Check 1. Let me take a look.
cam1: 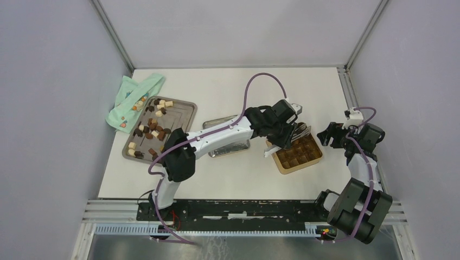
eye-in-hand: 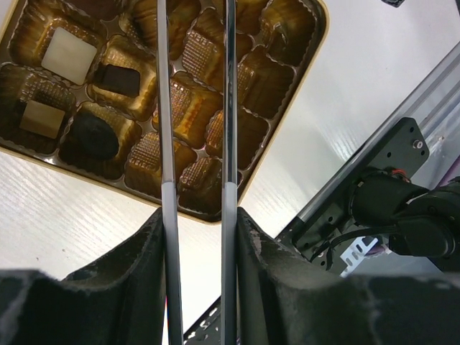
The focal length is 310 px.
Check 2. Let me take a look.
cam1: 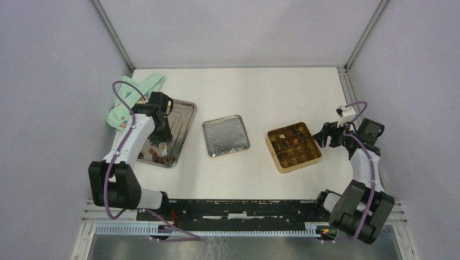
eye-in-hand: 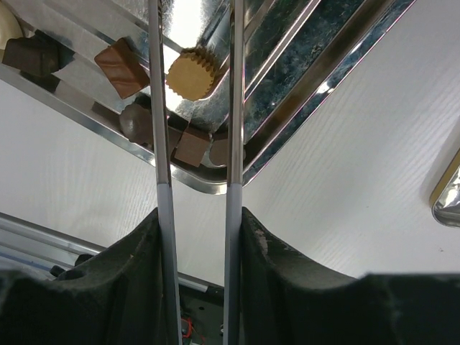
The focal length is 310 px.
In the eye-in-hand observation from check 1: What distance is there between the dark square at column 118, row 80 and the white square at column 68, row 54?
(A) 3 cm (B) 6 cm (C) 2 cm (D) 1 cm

(A) 3 cm

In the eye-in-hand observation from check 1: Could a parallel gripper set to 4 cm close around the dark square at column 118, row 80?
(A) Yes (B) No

(A) Yes

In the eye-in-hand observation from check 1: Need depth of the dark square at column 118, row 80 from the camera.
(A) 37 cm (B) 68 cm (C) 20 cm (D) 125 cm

(C) 20 cm

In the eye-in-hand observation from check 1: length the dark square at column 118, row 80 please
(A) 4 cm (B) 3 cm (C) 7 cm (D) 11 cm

(B) 3 cm

